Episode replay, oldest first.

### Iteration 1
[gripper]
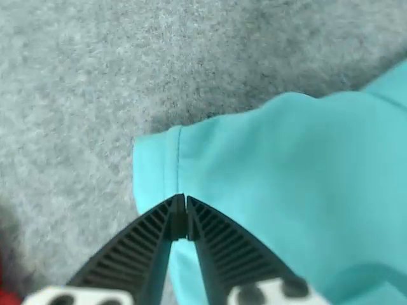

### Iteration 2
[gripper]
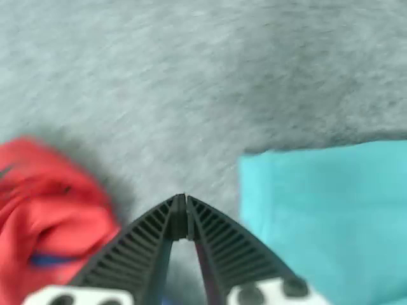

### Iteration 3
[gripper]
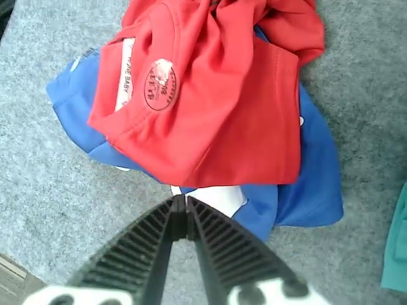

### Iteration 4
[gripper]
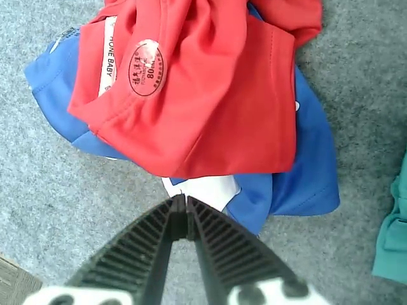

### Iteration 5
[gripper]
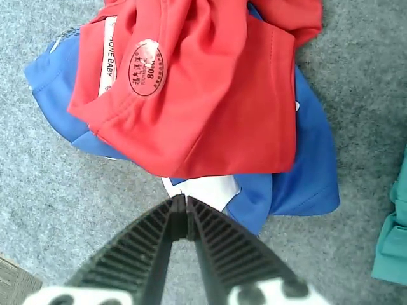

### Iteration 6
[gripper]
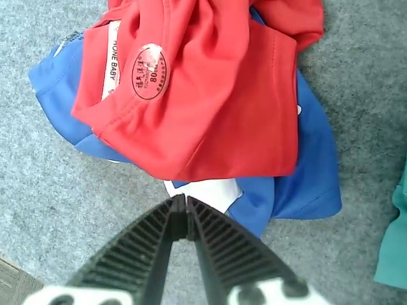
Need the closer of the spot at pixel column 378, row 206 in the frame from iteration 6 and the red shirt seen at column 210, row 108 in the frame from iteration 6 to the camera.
the red shirt seen at column 210, row 108 in the frame from iteration 6
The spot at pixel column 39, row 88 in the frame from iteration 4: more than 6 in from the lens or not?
yes
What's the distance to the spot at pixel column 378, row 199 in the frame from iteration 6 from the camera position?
9.9 in
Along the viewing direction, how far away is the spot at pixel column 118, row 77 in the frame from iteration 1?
7.5 in
